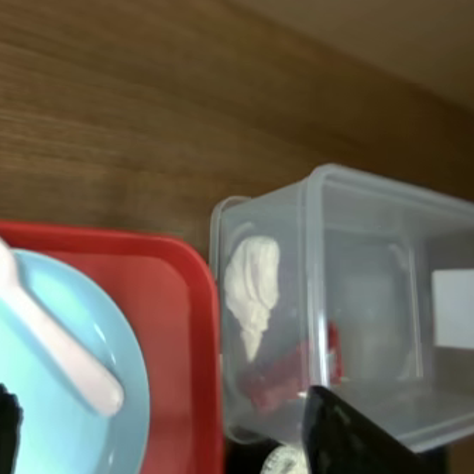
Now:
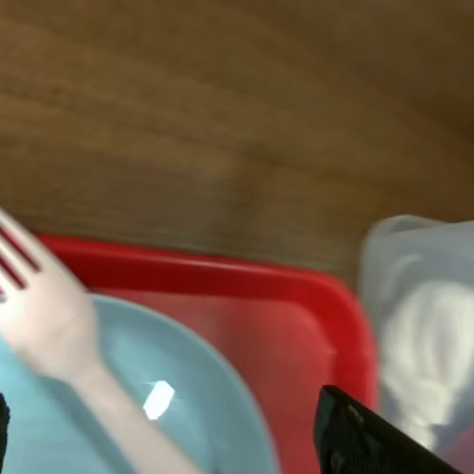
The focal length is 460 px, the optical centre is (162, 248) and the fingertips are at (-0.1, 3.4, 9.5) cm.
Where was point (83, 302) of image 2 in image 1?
[9, 254]
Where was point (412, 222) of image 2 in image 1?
[237, 200]
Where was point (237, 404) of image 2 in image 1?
[115, 317]
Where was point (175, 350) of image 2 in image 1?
[71, 283]
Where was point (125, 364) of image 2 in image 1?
[38, 290]
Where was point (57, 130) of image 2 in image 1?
out of view
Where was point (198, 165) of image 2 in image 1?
[82, 174]
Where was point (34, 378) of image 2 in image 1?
out of view
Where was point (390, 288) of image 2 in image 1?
[231, 244]
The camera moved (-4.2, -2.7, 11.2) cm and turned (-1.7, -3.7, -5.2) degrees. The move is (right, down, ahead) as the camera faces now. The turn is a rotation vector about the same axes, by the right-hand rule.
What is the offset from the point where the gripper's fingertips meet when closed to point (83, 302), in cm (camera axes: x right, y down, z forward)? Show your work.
Same point in image 1: (9, 254)
Lens distortion: small
Corrected for the turn = (9, 254) rotated by (1.7, 3.7, 5.2) degrees = (42, 228)
Shift in y = 228 - 302 = -74 px
Pixels from centre = 228 - 248 = -20 px
Depth = (focal length * move down - pixels from centre * move ahead) / shift = (460 * (-2.7) - (-20) * 11.2) / (-74) = (-1242 - (-224)) / (-74) = -1018 / (-74) = 13.8 cm
Right of the camera = (x - centre x) * depth / focal length = (83 - 162) * 13.8 / 460 = -2.4 cm
Down from the camera = (y - centre y) * depth / focal length = (302 - 248) * 13.8 / 460 = 1.6 cm
Offset = (right, down, depth) - fingertips = (-2.4, 1.6, 13.8) - (-0.1, 3.4, 9.5) = (-2.3, -1.8, 4.3) cm
Would closing now pinch that exact spot? no
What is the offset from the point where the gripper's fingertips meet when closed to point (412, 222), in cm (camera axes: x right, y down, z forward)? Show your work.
Same point in image 1: (237, 200)
Lens distortion: small
Corrected for the turn = (237, 200) rotated by (1.7, 3.7, 5.2) degrees = (273, 194)
Shift in x = 273 - 412 = -139 px
Pixels from centre = 273 - 162 = 111 px
Depth = (focal length * move right - pixels from centre * move ahead) / shift = (460 * (-4.2) - 111 * 11.2) / (-139) = (-1932 - 1243.2) / (-139) = -3175.2 / (-139) = 22.8 cm
Right of the camera = (x - centre x) * depth / focal length = (412 - 162) * 22.8 / 460 = 12.4 cm
Down from the camera = (y - centre y) * depth / focal length = (222 - 248) * 22.8 / 460 = -1.3 cm
Offset = (right, down, depth) - fingertips = (12.4, -1.3, 22.8) - (-0.1, 3.4, 9.5) = (12.5, -4.7, 13.3) cm
Would closing now pinch that exact spot? no
